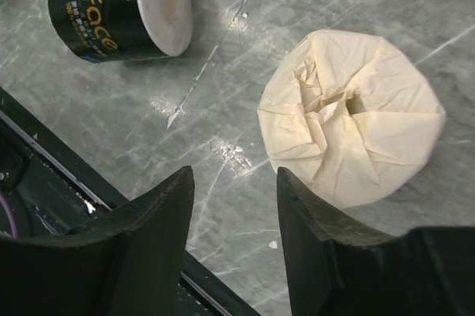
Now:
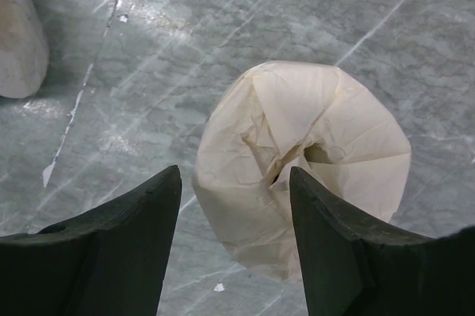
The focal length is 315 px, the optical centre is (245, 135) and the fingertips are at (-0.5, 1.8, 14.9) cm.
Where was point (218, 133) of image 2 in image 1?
[281, 73]
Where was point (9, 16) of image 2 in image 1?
[175, 6]
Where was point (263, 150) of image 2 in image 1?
[310, 89]
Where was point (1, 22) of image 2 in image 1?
[171, 9]
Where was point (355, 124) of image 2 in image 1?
[390, 82]
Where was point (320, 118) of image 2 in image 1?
[360, 71]
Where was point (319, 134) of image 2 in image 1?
[357, 84]
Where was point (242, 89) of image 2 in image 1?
[304, 45]
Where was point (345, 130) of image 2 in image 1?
[380, 85]
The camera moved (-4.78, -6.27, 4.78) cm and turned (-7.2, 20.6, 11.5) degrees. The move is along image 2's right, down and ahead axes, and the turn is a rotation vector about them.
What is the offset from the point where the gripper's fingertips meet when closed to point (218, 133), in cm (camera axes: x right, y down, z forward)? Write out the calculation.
Same point in image 1: (281, 73)
Lens distortion: small
Without the rotation = (281, 73) rotated by (7.2, -20.6, -11.5) degrees = (147, 33)
Shift in y = 33 − 133 = -100 px
Pixels from centre = 33 − 135 = -102 px
Depth = (focal length × move down − pixels from centre × move ahead) / shift = (315 × (-6.27) − (-102) × 4.78) / (-100) = (-1975.05 − (-487.56)) / (-100) = -1487.49 / (-100) = 14.9 cm
Right of the camera = (x − centre x) × depth / focal length = (218 − 245) × 14.9 / 315 = -1.3 cm
Down from the camera = (y − centre y) × depth / focal length = (133 − 135) × 14.9 / 315 = -0.1 cm
Offset = (right, down, depth) − fingertips = (-1.3, -0.1, 14.9) − (-0.5, 1.8, 14.9) = (-0.8, -1.9, 0.0) cm
Between the fingers? maybe
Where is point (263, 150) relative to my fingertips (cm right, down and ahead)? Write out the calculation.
Same point in image 1: (310, 89)
Lens distortion: small
Without the rotation = (310, 89) rotated by (7.2, -20.6, -11.5) degrees = (181, 47)
Shift in y = 47 − 150 = -103 px
Pixels from centre = 47 − 135 = -88 px
Depth = (focal length × move down − pixels from centre × move ahead) / shift = (315 × (-6.27) − (-88) × 4.78) / (-103) = (-1975.05 − (-420.64)) / (-103) = -1554.41 / (-103) = 15.1 cm
Right of the camera = (x − centre x) × depth / focal length = (263 − 245) × 15.1 / 315 = 0.9 cm
Down from the camera = (y − centre y) × depth / focal length = (150 − 135) × 15.1 / 315 = 0.7 cm
Offset = (right, down, depth) − fingertips = (0.9, 0.7, 15.1) − (-0.5, 1.8, 14.9) = (1.4, -1.1, 0.2) cm
Between the fingers? maybe
